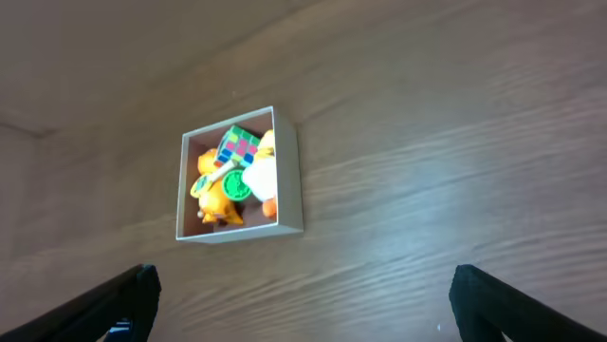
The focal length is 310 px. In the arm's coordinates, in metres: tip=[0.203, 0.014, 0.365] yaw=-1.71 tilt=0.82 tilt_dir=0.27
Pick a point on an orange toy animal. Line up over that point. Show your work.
Orange toy animal: at (218, 209)
Spot straight below the gripper: (409, 272)
Error right in the image ≈ -0.293 m
Error up in the image ≈ 0.097 m
Image right, in the arm's axes = (cos(yaw), sin(yaw)) = (cos(-1.71), sin(-1.71)) = (-0.139, -0.990)
Image up, in the arm's axes = (-sin(yaw), cos(yaw)) = (0.990, -0.139)
Move = error right × image right + error up × image up = -0.293 × (-0.139, -0.990) + 0.097 × (0.990, -0.139) = (0.137, 0.277) m
Goal = tip + move = (0.203, 0.014) + (0.137, 0.277) = (0.340, 0.291) m
Length of the move = √(0.137² + 0.277²) = 0.309 m
Lined up before the move (within 0.02 m)? 0.309 ≥ 0.02, so no
